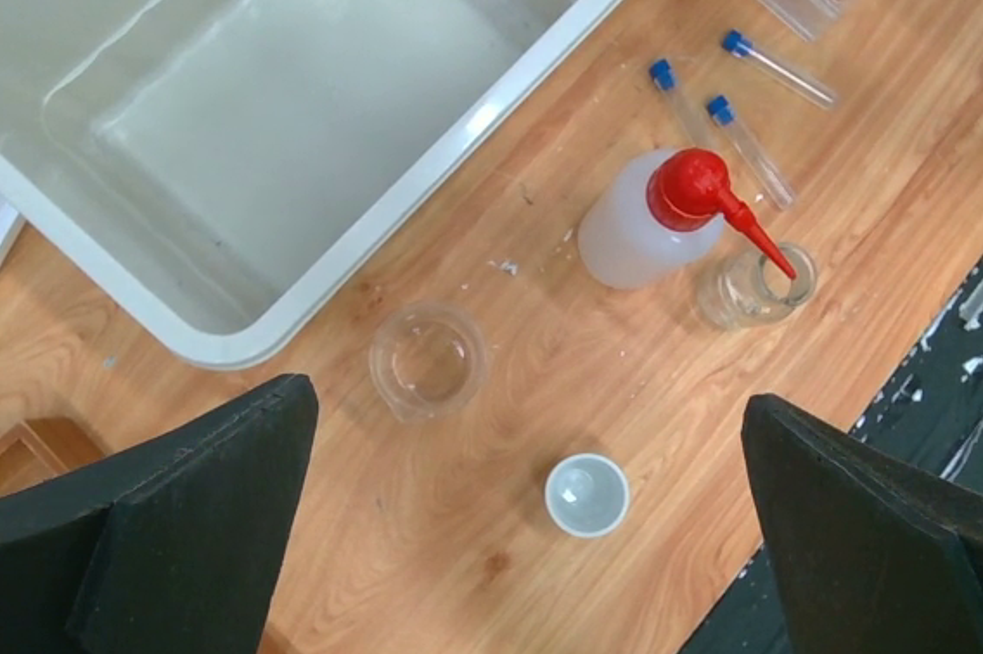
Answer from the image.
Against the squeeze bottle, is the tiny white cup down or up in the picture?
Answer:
down
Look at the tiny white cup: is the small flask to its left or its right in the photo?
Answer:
right
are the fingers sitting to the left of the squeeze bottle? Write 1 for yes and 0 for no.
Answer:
1
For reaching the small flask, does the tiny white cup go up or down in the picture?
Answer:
up
